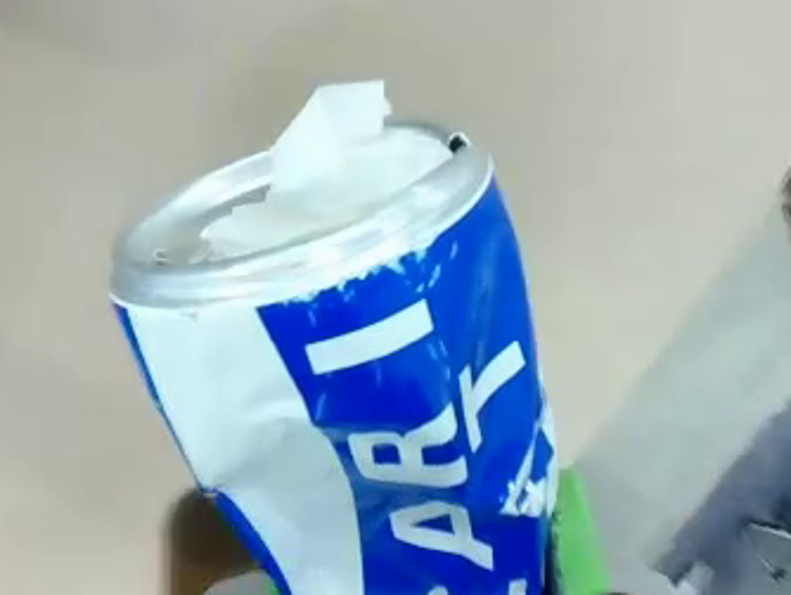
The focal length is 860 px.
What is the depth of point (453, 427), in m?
0.10
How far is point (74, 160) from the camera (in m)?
0.28
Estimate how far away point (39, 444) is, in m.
0.32
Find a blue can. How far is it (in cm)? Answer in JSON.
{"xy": [344, 382], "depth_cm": 9.6}
